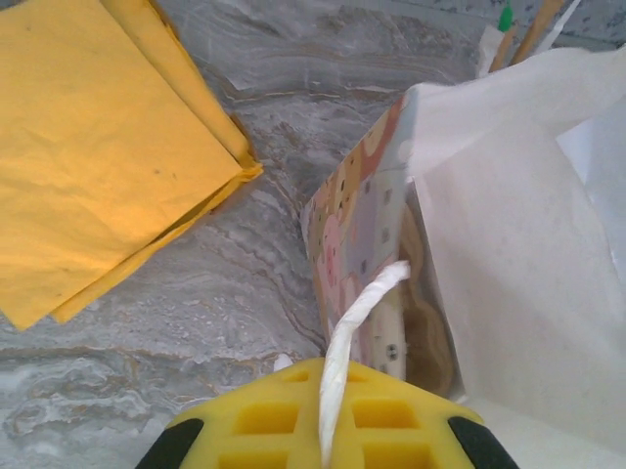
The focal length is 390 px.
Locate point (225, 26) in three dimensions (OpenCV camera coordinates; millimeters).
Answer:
(-100, -225, 411)

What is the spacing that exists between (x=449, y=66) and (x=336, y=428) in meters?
0.537

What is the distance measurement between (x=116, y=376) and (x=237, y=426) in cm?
32.0

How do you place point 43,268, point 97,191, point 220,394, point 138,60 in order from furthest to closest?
1. point 220,394
2. point 138,60
3. point 97,191
4. point 43,268

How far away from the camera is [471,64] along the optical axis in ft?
1.693

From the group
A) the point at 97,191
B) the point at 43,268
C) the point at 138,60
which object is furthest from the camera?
the point at 138,60

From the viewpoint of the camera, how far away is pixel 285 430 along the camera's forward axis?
70 mm

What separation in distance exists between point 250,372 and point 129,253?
0.520 ft

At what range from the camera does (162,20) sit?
1.113 ft

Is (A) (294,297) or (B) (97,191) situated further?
(A) (294,297)

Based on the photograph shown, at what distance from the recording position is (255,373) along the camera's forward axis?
363 mm

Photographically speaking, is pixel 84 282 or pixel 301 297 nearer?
pixel 84 282

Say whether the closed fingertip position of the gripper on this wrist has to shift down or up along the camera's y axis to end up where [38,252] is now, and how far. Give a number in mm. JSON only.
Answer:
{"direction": "up", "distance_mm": 23}

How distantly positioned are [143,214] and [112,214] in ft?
0.071

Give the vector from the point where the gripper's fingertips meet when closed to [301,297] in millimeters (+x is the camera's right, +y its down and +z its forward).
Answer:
(-18, 28, 297)

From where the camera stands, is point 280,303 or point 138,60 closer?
point 138,60

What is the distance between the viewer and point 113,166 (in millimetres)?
299

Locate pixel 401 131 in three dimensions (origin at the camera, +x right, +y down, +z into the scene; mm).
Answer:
(33, -41, 151)

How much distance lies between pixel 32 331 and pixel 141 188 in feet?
0.496

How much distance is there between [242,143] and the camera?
341 mm

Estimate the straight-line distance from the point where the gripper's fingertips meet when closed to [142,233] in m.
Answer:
0.248

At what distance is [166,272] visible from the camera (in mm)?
353

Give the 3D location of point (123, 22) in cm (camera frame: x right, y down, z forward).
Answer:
(-16.6, -18.1, 32.4)

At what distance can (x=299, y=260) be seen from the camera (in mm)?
395

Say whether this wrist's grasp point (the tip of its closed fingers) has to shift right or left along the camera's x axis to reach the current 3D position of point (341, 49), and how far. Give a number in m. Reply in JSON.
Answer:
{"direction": "right", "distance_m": 0.027}

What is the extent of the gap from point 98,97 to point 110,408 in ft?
0.845

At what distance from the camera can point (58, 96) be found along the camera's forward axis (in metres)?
0.292
